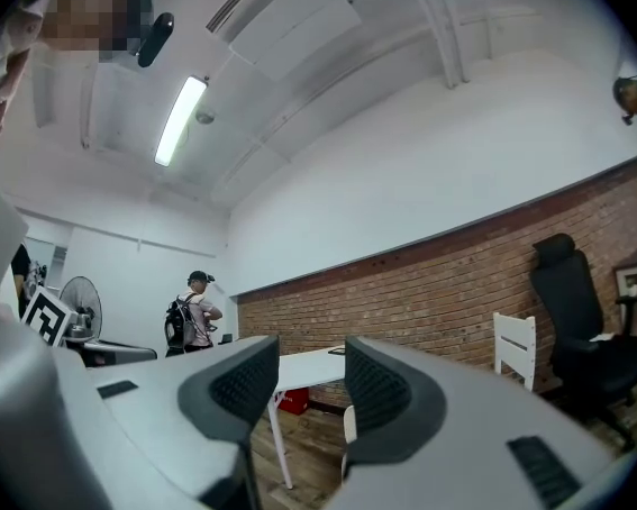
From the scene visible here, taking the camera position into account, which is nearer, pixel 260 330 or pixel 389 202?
pixel 389 202

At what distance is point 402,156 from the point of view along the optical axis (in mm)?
1255

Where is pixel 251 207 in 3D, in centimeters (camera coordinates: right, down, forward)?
(-111.3, -79.5, 260.9)

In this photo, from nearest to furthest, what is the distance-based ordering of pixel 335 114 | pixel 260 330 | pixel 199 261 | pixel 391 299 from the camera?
pixel 391 299, pixel 335 114, pixel 260 330, pixel 199 261

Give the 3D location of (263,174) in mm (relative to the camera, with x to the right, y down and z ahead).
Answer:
(-852, -1259, 2404)

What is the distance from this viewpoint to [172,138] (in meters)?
1.298

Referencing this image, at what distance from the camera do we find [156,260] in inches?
72.93

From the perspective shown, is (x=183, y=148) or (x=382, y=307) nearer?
(x=382, y=307)

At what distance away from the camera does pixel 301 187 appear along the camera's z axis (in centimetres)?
193.7

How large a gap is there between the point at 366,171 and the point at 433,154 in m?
0.592

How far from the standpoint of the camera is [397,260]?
1303 mm

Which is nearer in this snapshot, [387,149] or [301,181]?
[387,149]

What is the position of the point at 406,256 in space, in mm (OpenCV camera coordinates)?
(700, 13, 1265)

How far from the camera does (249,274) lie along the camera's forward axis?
2.253 meters

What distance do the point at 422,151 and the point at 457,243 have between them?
79.9 centimetres

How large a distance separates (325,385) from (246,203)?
2887mm

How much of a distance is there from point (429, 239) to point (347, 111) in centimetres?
170.7

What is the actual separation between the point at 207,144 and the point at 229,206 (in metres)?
1.361

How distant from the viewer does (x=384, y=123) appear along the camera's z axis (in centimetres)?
140.1

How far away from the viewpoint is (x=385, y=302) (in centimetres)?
129.0

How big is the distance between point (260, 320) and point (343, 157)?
7.520ft

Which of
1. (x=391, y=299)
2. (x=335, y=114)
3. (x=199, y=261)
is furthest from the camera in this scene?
(x=199, y=261)

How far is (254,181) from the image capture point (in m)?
2.515
